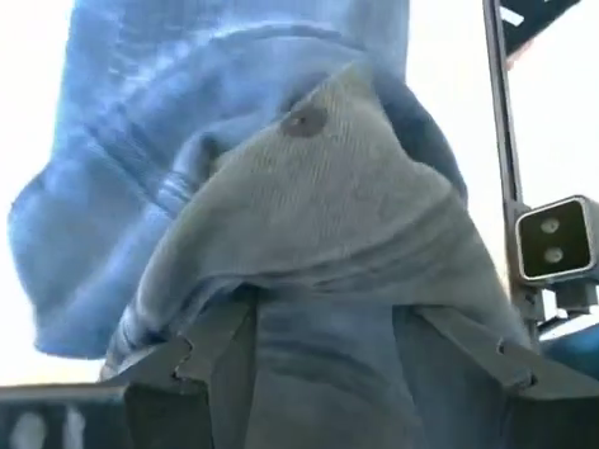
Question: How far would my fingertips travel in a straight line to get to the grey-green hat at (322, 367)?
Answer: About 1.7 centimeters.

